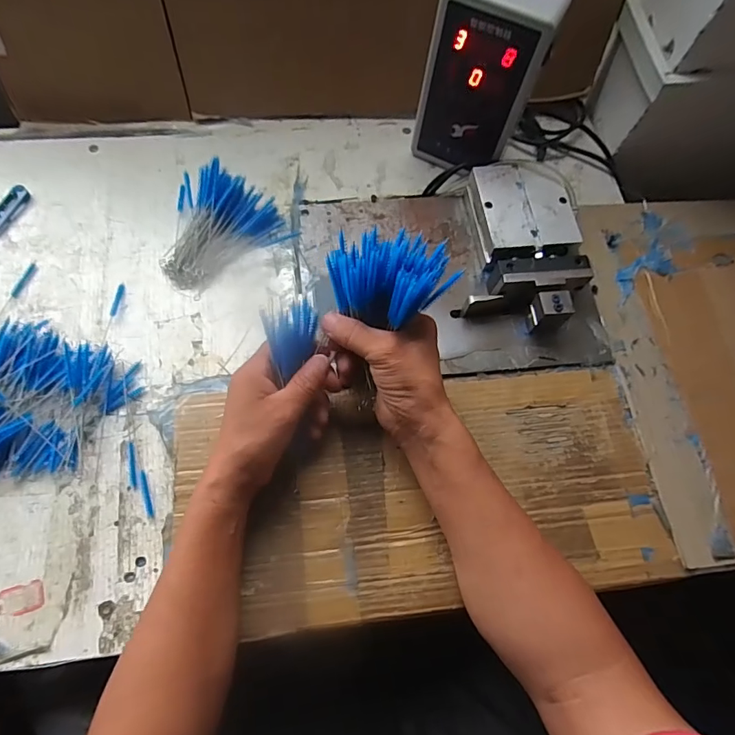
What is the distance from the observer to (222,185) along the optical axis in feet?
1.648

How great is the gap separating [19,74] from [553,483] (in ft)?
2.518

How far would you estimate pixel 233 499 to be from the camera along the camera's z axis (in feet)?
1.125

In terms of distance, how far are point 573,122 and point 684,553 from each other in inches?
20.56

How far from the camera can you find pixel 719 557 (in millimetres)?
416

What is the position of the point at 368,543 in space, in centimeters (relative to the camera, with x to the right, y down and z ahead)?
(0.0, 15.9, 39.3)

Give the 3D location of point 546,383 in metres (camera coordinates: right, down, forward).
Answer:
(0.182, 0.019, 0.472)

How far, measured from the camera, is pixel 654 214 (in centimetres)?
58.4

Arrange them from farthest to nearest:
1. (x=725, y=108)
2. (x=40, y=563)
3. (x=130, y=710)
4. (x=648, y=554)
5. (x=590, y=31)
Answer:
(x=725, y=108) > (x=590, y=31) > (x=648, y=554) > (x=40, y=563) > (x=130, y=710)

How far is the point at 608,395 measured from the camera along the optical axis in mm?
474

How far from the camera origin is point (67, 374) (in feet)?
1.363

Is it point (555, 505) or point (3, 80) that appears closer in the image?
point (555, 505)

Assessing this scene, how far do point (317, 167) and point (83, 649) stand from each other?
55.9 cm

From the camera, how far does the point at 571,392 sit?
0.472 m

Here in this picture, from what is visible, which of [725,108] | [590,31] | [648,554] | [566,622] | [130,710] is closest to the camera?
[130,710]

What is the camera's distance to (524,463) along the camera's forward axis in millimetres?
437

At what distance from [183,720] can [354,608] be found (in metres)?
0.147

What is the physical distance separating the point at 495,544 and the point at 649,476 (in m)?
0.205

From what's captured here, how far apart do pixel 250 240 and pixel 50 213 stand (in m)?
0.235

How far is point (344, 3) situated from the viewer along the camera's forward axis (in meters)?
0.545

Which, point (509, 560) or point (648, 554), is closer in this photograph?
point (509, 560)

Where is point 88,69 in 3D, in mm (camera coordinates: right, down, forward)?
(-339, -358, 551)
